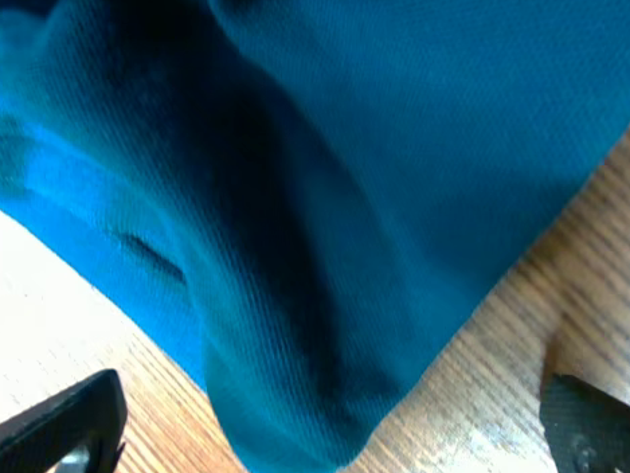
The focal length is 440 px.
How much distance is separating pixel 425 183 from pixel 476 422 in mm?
60

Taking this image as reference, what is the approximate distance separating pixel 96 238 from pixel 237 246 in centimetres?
6.5

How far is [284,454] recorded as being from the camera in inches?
4.12

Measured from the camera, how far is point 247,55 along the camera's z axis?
10.5 cm

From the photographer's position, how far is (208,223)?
9.5 centimetres

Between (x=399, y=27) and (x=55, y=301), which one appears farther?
(x=55, y=301)

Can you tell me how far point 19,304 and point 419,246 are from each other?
0.146 meters

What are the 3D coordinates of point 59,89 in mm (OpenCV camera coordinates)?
(-54, -31, 96)

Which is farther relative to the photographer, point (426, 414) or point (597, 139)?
point (426, 414)

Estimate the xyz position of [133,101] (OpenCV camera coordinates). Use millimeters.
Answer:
(-39, -29, 95)

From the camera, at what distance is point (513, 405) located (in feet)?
0.329

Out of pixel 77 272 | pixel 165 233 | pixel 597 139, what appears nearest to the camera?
pixel 597 139

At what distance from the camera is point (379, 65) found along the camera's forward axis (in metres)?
0.094

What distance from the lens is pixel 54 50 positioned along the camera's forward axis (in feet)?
0.314

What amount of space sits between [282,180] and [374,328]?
4.2cm

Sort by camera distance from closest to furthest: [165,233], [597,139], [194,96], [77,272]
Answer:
[597,139]
[194,96]
[165,233]
[77,272]

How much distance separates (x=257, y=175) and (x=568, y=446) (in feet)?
0.286

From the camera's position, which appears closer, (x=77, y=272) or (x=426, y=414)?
(x=426, y=414)

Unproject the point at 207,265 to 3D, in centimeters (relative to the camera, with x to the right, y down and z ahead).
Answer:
(-2.3, 0.6, 9.7)

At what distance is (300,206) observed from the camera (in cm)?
10.7

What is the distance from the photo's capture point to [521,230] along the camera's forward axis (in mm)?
90

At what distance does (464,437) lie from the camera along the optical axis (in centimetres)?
10.7

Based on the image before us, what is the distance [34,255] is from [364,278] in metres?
0.118
